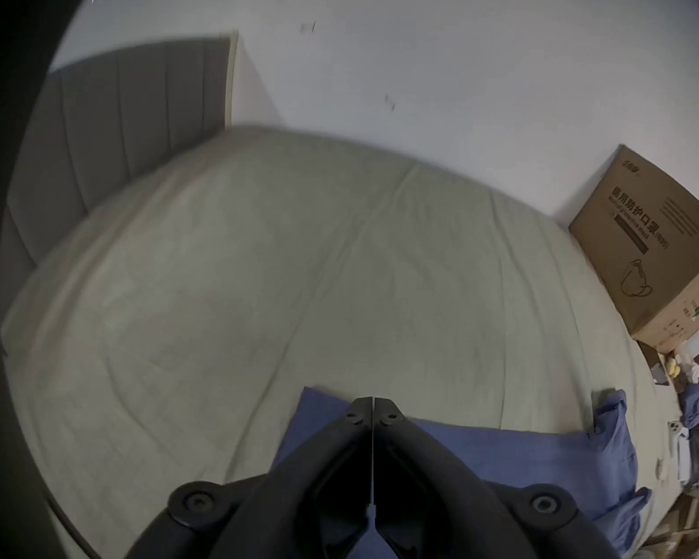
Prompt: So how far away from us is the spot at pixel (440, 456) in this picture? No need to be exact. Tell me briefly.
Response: About 6 cm.

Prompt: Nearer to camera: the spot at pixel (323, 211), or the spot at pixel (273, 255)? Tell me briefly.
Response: The spot at pixel (273, 255), I think.

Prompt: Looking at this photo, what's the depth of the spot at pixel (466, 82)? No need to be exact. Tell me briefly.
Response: Depth: 59 cm.

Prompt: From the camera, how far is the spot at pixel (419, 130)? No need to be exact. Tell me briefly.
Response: About 75 cm from the camera.

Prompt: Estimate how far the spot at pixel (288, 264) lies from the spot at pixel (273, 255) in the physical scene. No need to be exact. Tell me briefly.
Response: Just about 3 cm.

